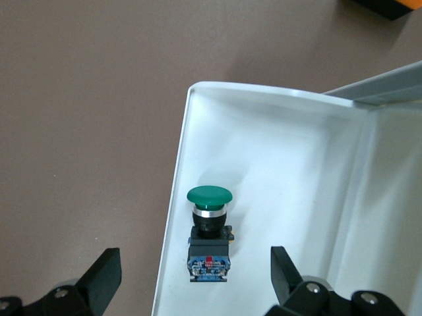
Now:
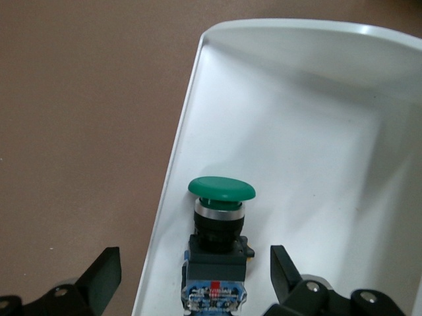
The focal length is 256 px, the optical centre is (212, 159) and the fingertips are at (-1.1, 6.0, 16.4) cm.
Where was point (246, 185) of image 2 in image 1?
[226, 192]
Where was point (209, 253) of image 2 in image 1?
[203, 239]
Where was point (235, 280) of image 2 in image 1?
[222, 255]
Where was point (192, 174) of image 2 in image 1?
[190, 184]
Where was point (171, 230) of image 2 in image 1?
[181, 222]
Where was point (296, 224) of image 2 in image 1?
[268, 215]
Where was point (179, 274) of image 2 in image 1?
[186, 252]
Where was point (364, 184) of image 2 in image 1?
[319, 182]
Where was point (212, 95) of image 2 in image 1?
[202, 126]
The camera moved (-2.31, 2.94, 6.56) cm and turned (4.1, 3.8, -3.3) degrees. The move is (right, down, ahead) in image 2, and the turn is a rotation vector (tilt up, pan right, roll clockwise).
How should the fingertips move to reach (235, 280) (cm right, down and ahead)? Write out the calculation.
Match in image 1: (222, 255)
Lens distortion: small
With the camera's turn undone = (222, 255) rotated by (-4.1, -3.8, 3.3) degrees = (199, 276)
Parallax in x = 199 − 235 = -36 px
Pixels from centre = 199 − 212 = -13 px
Depth = (focal length × move right − pixels from centre × move ahead) / parallax = (256 × (-2.31) − (-13) × 6.56) / (-36) = (-591.36 − (-85.28)) / (-36) = -506.08 / (-36) = 14.1 cm
Right of the camera = (x − centre x) × depth / focal length = (235 − 212) × 14.1 / 256 = 1.3 cm
Down from the camera = (y − centre y) × depth / focal length = (280 − 159) × 14.1 / 256 = 6.7 cm
Offset = (right, down, depth) − fingertips = (1.3, 6.7, 14.1) − (-1.1, 6.0, 16.4) = (2.4, 0.7, -2.3) cm
Would the fingertips close on that exact spot? maybe
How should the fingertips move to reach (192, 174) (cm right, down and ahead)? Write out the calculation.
Match in image 1: (190, 184)
Lens distortion: small
With the camera's turn undone = (190, 184) rotated by (-4.1, -3.8, 3.3) degrees = (171, 201)
Parallax in y = 201 − 174 = 27 px
Pixels from centre = 201 − 159 = 42 px
Depth = (focal length × move down − pixels from centre × move ahead) / parallax = (256 × 2.94 − 42 × 6.56) / 27 = (752.64 − 275.52) / 27 = 477.12 / 27 = 17.7 cm
Right of the camera = (x − centre x) × depth / focal length = (192 − 212) × 17.7 / 256 = -1.4 cm
Down from the camera = (y − centre y) × depth / focal length = (174 − 159) × 17.7 / 256 = 1.0 cm
Offset = (right, down, depth) − fingertips = (-1.4, 1.0, 17.7) − (-1.1, 6.0, 16.4) = (-0.3, -5.0, 1.3) cm
Would the fingertips close on that exact spot? no
